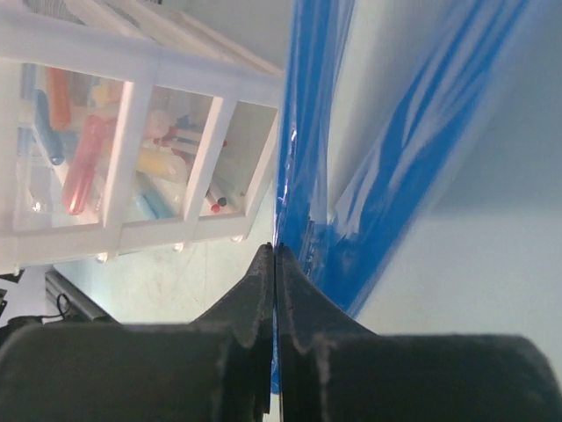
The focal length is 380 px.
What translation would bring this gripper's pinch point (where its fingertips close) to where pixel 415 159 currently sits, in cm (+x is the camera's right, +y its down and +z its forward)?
(9.2, -5.1, 10.3)

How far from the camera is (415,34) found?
0.249 m

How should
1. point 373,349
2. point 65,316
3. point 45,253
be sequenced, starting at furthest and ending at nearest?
point 65,316 > point 45,253 > point 373,349

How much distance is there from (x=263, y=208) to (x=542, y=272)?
228mm

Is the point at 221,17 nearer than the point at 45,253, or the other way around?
the point at 45,253

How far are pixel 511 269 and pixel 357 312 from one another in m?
0.112

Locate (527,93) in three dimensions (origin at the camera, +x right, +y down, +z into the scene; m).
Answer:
(0.134, -0.064, 0.205)

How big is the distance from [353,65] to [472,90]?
9.3cm

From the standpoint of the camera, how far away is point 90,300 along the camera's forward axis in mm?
756

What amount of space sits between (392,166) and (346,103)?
65 mm

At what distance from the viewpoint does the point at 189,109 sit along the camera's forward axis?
10.47 inches

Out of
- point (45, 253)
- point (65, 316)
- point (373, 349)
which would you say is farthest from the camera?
point (65, 316)

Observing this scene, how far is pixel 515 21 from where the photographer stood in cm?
20.7

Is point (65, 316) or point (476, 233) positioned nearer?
point (476, 233)

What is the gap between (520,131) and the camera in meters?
0.208

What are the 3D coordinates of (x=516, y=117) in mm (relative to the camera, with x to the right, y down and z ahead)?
(131, -52, 209)

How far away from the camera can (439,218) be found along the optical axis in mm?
242

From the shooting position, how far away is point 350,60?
0.942 feet

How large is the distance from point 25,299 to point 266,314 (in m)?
1.125

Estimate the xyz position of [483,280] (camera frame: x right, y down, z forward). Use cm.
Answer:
(12.1, 4.2, 22.5)

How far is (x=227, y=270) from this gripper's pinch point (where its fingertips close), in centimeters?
27.2

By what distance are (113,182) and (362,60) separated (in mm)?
198

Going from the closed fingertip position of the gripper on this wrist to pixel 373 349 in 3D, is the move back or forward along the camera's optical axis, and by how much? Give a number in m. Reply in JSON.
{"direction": "back", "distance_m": 0.116}

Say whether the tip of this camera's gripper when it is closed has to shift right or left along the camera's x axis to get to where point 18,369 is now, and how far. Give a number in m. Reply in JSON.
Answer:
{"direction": "left", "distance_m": 0.020}

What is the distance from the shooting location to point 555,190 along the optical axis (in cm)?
19.8

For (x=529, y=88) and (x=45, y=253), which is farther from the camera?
(x=45, y=253)

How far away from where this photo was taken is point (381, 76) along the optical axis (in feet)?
0.883
